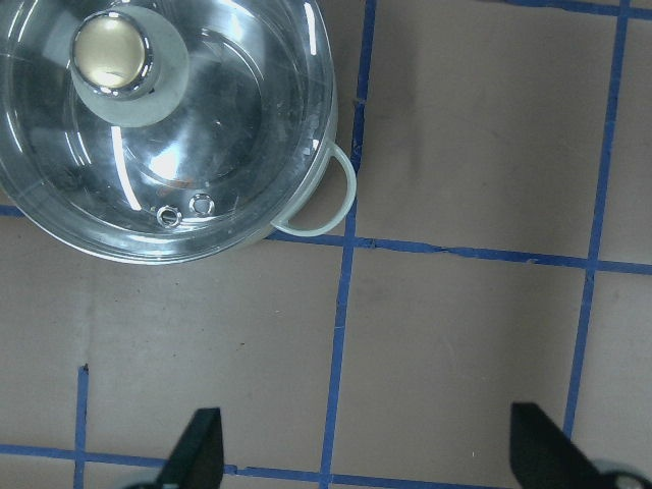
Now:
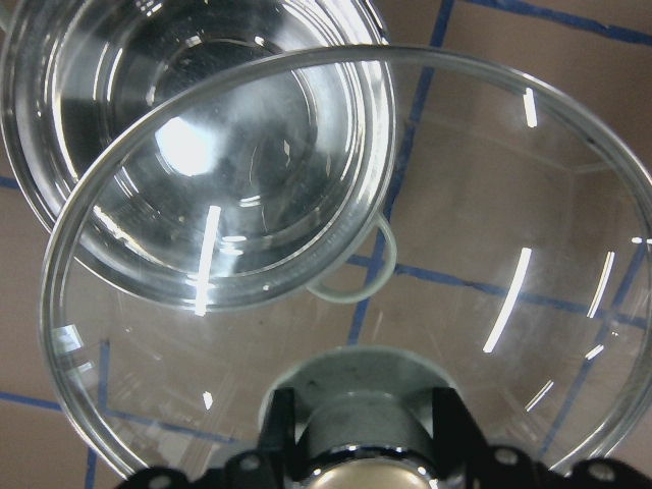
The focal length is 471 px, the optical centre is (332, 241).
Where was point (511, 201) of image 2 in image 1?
[466, 161]
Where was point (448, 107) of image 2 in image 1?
[390, 83]
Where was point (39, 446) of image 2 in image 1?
out of view
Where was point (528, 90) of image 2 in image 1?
moved
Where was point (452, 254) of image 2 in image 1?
[421, 221]
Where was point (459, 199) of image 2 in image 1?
[417, 165]
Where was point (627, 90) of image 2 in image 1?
[545, 46]
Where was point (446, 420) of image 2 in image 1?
on the gripper
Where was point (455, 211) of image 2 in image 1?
[416, 178]
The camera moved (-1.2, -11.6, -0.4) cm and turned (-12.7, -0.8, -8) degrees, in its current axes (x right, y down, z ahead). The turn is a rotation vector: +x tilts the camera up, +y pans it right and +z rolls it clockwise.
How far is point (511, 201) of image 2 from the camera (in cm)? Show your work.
Same point in image 1: (466, 161)
Lens distortion: small
With the camera's turn undone = (466, 161) rotated by (12.7, 0.8, 8) degrees = (500, 69)
Parallax in y = 69 - 201 = -132 px
Pixels from centre = 69 - 241 = -172 px
Depth = (focal length * move down - pixels from centre * move ahead) / parallax = (471 * (-11.6) - (-172) * (-0.4)) / (-132) = (-5463.6 - 68.8) / (-132) = -5532.4 / (-132) = 41.9 cm
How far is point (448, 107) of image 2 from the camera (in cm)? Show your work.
Same point in image 1: (390, 83)
Lens distortion: small
With the camera's turn undone = (390, 83) rotated by (12.7, 0.8, 8) degrees = (435, -33)
Parallax in y = -33 - 107 = -140 px
Pixels from centre = -33 - 241 = -274 px
Depth = (focal length * move down - pixels from centre * move ahead) / parallax = (471 * (-11.6) - (-274) * (-0.4)) / (-140) = (-5463.6 - 109.6) / (-140) = -5573.2 / (-140) = 39.8 cm
